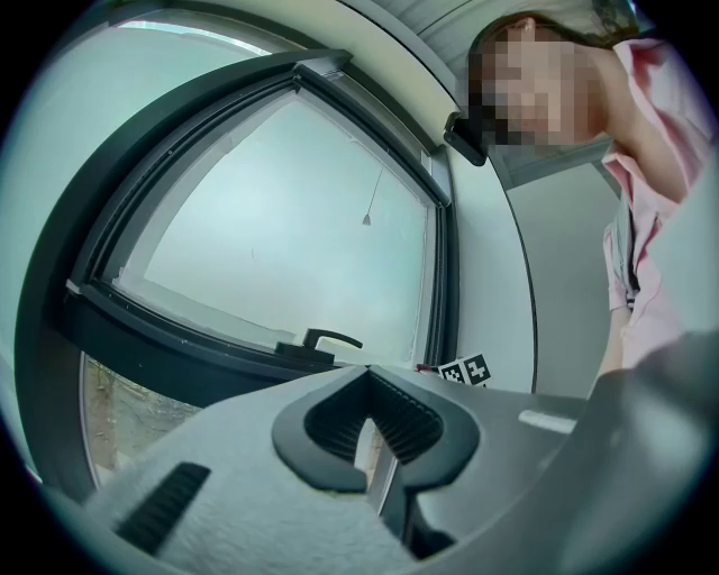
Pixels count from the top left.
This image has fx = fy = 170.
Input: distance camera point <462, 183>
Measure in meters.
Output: around 0.768 meters
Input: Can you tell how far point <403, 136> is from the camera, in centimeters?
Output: around 90.4 centimeters
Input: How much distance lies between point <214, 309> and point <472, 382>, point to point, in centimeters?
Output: around 49.1 centimeters
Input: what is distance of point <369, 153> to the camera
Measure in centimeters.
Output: around 57.6 centimeters
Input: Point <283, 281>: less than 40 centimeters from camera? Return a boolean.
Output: true
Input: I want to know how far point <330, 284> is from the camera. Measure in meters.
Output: around 0.397 meters
